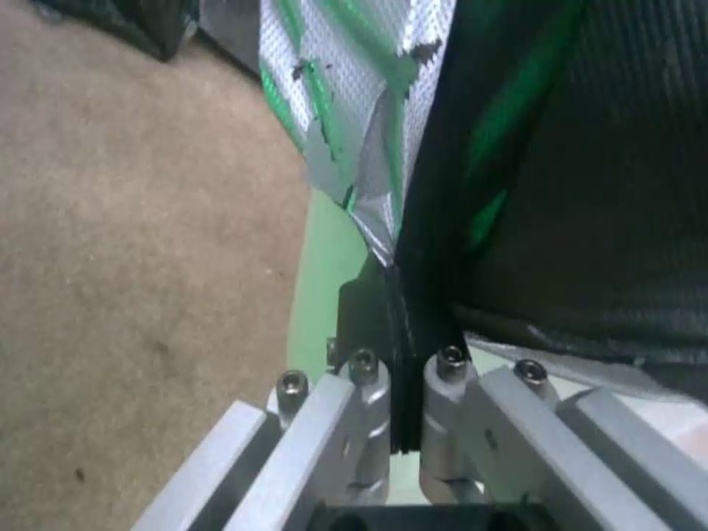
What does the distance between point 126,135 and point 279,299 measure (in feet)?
0.883

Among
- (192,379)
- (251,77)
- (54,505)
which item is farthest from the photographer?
(251,77)

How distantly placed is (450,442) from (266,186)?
58.2 centimetres

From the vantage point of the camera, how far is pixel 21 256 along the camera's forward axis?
35.1 cm

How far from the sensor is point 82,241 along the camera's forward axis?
1.287 ft

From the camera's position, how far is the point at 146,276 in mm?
422

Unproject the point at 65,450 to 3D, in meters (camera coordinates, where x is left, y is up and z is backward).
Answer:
(0.250, -0.121, -0.307)

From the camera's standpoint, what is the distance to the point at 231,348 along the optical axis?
0.454 meters

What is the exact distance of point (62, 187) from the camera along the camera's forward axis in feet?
1.323

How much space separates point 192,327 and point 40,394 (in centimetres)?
14.7

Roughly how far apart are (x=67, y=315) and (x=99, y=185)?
13.9 cm

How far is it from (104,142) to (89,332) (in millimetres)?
206

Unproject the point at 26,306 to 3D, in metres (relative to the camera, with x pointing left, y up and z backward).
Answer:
(0.309, -0.029, -0.335)

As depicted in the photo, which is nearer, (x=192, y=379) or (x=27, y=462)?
(x=27, y=462)

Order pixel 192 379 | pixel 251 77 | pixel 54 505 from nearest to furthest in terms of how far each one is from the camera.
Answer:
pixel 54 505 → pixel 192 379 → pixel 251 77

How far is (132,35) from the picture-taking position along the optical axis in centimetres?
55.6

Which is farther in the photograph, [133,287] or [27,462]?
[133,287]

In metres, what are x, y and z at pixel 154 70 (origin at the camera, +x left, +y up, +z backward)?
(0.322, 0.235, -0.572)

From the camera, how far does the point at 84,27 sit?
1.698ft

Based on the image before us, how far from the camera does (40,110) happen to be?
0.426 metres

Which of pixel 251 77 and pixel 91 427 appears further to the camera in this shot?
pixel 251 77

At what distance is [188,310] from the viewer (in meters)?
0.438

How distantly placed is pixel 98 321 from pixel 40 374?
0.059m
